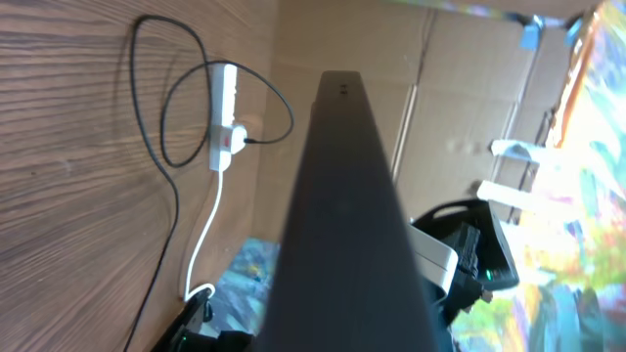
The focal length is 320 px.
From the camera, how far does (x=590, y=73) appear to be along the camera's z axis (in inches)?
34.97

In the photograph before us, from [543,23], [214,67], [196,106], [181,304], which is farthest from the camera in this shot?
[543,23]

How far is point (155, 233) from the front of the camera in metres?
0.47

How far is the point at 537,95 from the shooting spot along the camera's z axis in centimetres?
91.3

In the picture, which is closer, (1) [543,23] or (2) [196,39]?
(2) [196,39]

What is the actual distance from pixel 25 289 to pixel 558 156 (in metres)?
1.21

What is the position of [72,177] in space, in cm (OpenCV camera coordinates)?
(-22.9, 0.1, 30.0)

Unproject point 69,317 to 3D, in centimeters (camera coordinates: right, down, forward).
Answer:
(-25.4, 14.6, 32.7)

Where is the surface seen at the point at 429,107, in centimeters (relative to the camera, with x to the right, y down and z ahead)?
(34.8, -20.9, 95.1)

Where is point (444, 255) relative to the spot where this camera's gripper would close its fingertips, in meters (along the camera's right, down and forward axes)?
(0.064, 0.004, 0.057)

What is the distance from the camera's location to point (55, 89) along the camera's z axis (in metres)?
0.27

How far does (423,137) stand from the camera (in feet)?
3.20

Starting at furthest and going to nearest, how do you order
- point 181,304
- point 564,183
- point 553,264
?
point 553,264
point 564,183
point 181,304

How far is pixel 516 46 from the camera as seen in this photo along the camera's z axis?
0.89 meters

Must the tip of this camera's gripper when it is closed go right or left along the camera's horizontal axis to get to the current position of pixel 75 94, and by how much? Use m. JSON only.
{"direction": "left", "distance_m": 0.215}

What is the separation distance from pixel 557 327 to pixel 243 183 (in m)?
1.19

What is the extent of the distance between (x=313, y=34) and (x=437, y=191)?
2.026ft

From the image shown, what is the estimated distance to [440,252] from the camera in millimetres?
152

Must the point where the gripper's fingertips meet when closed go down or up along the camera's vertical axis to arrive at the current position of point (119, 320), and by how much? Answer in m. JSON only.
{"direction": "down", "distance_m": 0.157}

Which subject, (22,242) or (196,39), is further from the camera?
(196,39)

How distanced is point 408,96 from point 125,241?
2.703ft

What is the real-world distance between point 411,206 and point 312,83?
50.5 cm

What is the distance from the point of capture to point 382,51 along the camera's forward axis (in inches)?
36.58

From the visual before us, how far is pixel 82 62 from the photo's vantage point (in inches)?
11.27

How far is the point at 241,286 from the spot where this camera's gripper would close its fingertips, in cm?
118.7

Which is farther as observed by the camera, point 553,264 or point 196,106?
point 553,264

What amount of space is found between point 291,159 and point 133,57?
27.73 inches
